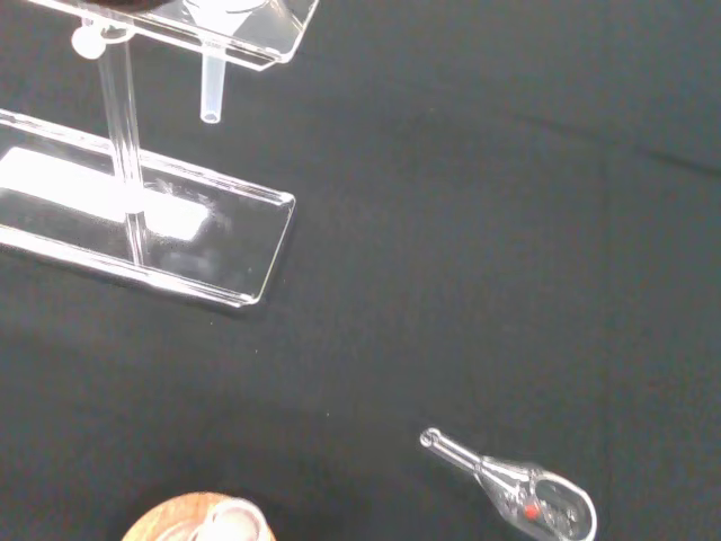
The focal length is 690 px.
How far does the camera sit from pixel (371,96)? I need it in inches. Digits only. 22.6
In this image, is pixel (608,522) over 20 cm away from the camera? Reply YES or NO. YES
